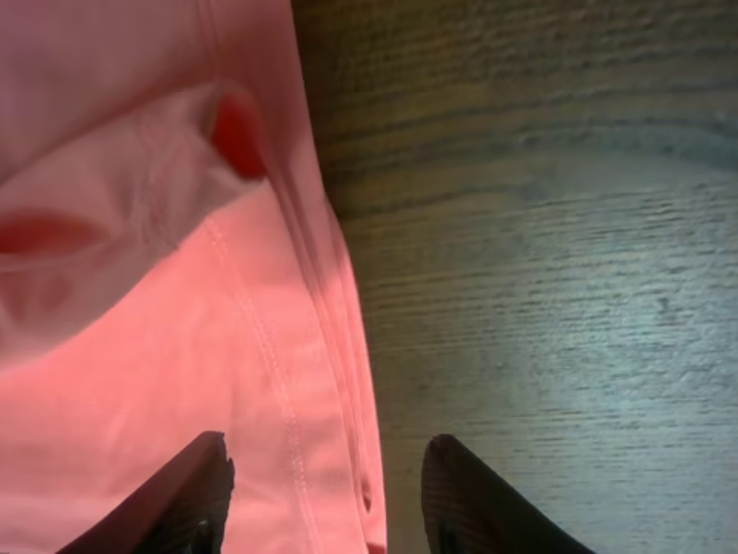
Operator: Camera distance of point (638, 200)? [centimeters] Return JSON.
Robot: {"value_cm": 11.9}
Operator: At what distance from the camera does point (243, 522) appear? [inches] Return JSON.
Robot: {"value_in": 6.8}
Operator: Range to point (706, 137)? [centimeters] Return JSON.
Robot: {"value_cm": 11.2}
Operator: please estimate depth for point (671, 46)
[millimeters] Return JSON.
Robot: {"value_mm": 104}
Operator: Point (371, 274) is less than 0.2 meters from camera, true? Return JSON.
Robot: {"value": true}
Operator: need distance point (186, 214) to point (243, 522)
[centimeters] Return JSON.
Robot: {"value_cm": 11.5}
